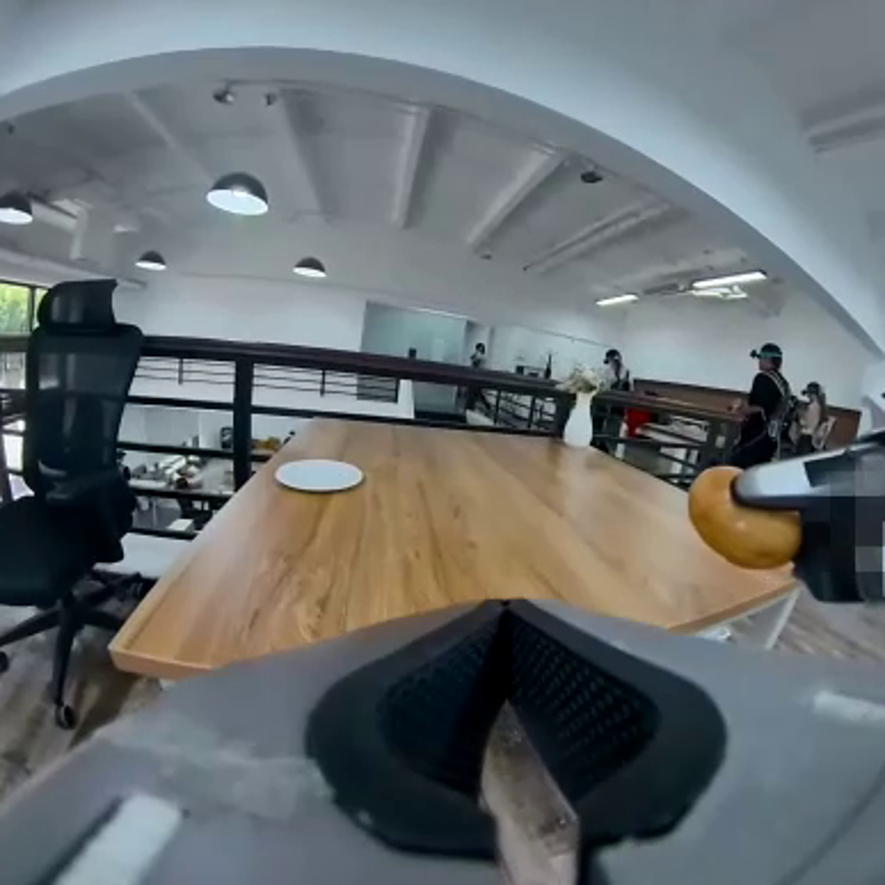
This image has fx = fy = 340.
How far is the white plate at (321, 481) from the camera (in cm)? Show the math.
Real span ≈ 15.5 cm
Opposite edges: (275, 476), (362, 476)
Apparent span = 362 − 275 = 87 px
Depth = focal length × real span ÷ apparent span = 340 × 15.5 ÷ 87 = 60.6 cm
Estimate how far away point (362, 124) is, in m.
3.17
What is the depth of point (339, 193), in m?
4.73
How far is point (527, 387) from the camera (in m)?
1.37
